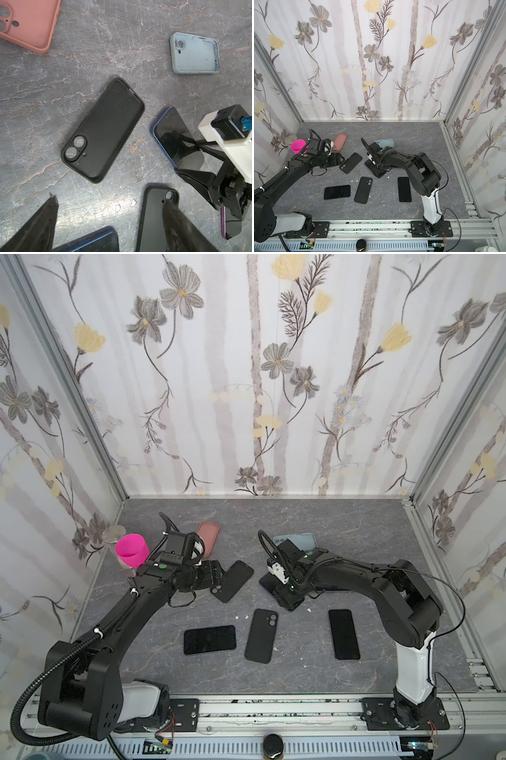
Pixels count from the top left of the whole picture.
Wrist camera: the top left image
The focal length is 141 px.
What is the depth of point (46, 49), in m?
0.186
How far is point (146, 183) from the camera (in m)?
0.253
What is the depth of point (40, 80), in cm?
18.9
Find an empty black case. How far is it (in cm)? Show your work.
Location: (102, 130)
Endpoints: (76, 172), (134, 91)
Span in pixels = √((134 − 76)² + (172 − 91)²) = 100 px
Actual span ≈ 15.5 cm
Depth = focal length × actual span / span in pixels = 141 × 15.5 / 100 = 21.9 cm
